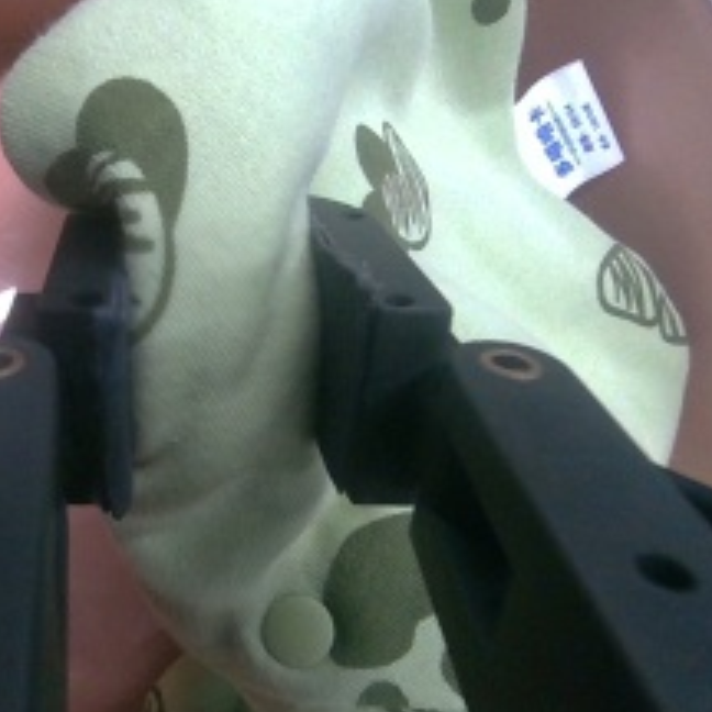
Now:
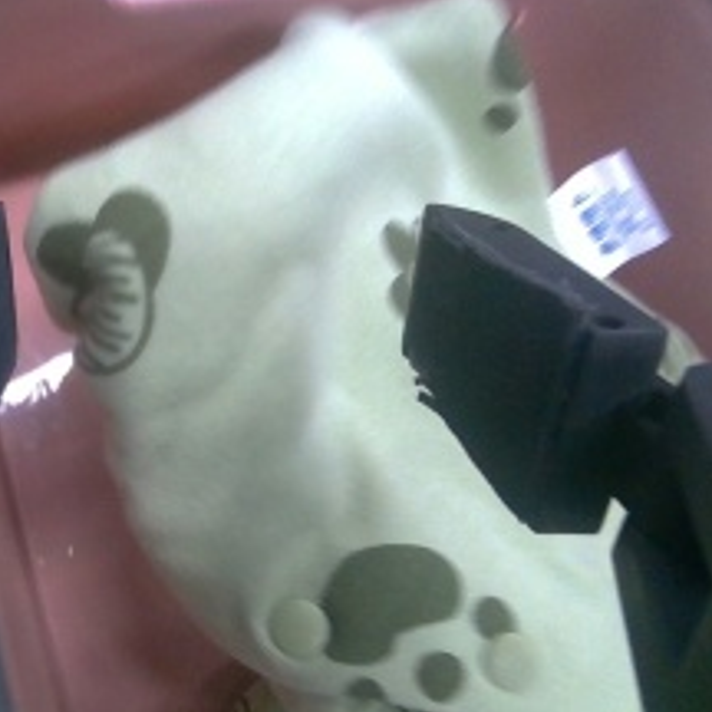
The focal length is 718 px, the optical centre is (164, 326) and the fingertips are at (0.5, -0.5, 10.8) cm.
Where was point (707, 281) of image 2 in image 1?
[652, 208]
